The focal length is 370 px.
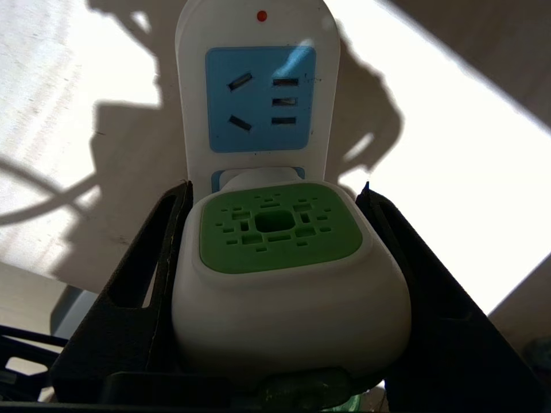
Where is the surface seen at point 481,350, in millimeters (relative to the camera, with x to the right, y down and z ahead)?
(37, 26, 70)

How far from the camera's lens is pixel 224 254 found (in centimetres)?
7.5

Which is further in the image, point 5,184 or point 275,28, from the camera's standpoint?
point 5,184

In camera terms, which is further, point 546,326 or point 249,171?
point 546,326

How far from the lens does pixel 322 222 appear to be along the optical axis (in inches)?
3.25

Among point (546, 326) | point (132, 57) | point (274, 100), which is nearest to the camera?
point (274, 100)

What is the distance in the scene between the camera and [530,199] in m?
0.222

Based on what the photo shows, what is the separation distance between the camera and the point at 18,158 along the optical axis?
0.154 m

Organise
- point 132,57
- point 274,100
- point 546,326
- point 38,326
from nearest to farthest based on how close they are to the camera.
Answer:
point 274,100, point 132,57, point 38,326, point 546,326

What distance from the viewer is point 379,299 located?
0.072 meters

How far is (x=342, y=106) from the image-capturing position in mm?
177

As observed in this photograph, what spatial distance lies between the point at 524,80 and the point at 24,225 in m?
0.251

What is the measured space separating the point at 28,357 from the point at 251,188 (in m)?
0.350

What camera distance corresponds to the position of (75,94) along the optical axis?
0.488 ft

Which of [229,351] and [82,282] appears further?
[82,282]

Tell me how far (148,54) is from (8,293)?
1124 mm

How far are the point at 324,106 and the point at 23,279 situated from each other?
112.0 cm

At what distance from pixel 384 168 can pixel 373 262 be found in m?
0.128

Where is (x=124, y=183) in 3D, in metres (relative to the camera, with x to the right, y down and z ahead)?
(-0.072, -0.011, 0.172)

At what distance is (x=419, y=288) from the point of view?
0.271 feet

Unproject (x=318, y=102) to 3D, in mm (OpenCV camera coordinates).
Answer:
(13, -33, 119)

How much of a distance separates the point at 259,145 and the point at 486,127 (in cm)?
13.6

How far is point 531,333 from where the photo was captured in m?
1.341
